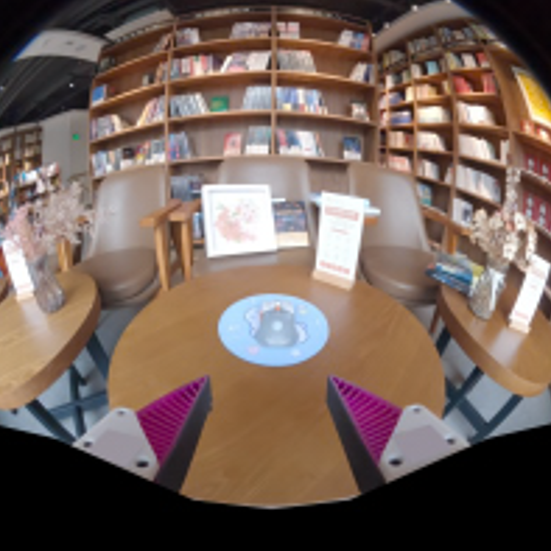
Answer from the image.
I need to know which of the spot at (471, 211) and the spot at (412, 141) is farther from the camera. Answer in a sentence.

From the camera's viewpoint, the farther of the spot at (471, 211) and the spot at (412, 141) is the spot at (412, 141).

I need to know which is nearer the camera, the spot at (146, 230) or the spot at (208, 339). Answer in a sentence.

From the camera's viewpoint, the closer of the spot at (146, 230) and the spot at (208, 339) is the spot at (208, 339).

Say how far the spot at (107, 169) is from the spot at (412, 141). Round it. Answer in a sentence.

A string stretched from the spot at (107, 169) to the spot at (412, 141) would measure 356 cm.

